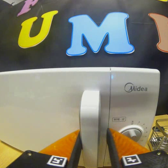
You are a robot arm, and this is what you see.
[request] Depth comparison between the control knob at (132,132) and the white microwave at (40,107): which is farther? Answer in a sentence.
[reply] The white microwave is farther.
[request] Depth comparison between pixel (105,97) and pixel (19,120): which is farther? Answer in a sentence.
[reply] Pixel (19,120) is farther.
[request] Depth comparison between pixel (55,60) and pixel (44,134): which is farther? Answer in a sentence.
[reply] Pixel (55,60) is farther.
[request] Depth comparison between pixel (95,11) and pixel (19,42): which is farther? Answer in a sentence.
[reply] Pixel (19,42) is farther.
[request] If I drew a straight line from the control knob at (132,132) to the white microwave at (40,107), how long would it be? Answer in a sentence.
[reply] The distance is about 143 mm.
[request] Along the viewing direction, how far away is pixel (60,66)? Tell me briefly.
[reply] About 535 mm from the camera.
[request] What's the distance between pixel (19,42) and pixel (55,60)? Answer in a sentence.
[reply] I get 360 mm.
